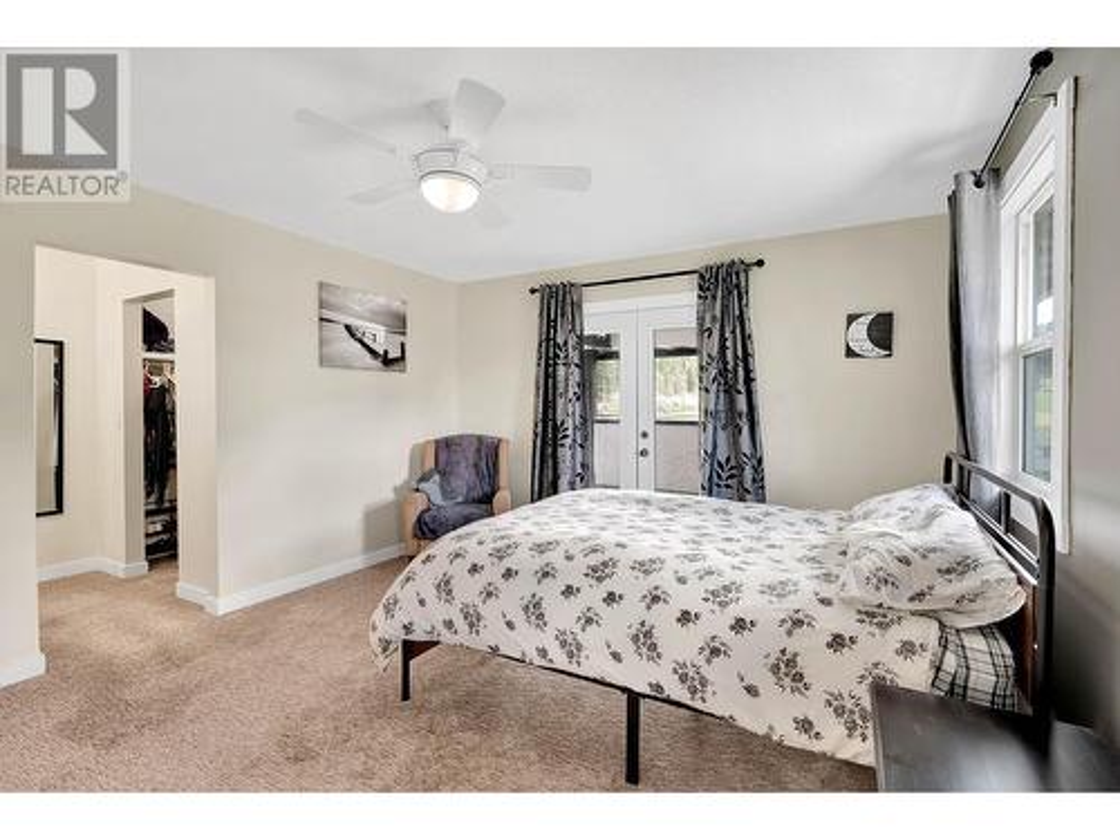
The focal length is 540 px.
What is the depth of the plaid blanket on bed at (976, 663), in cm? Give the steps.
Edges: (932, 688), (1019, 688)
Real size: about 22.4 cm
Apparent size = 1019 - 932 = 87 px
Distance = focal length * real size / apparent size = 540 * 22.4 / 87 = 139.0 cm
